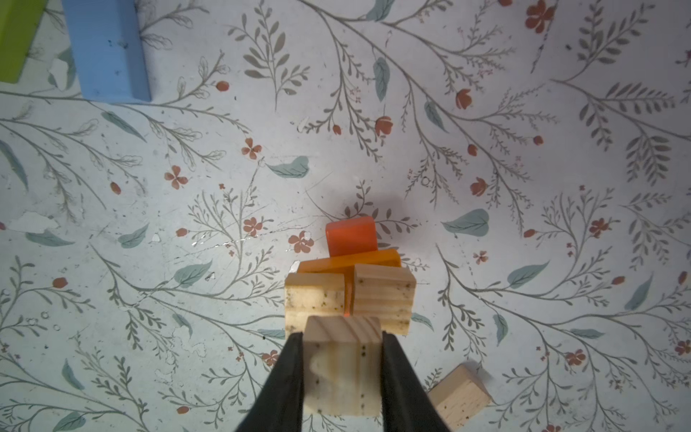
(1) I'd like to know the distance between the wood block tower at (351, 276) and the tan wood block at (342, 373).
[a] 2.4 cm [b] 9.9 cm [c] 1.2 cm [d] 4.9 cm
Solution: d
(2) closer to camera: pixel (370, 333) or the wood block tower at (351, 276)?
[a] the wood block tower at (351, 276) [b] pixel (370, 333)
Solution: b
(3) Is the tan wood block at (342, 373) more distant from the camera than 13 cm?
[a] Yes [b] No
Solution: b
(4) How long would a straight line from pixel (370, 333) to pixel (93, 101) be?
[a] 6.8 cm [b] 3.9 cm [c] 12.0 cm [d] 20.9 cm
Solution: d
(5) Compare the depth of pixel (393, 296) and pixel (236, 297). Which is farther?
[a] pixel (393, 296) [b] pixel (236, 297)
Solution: b
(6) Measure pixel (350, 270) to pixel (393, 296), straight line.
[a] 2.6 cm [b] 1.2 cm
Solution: a
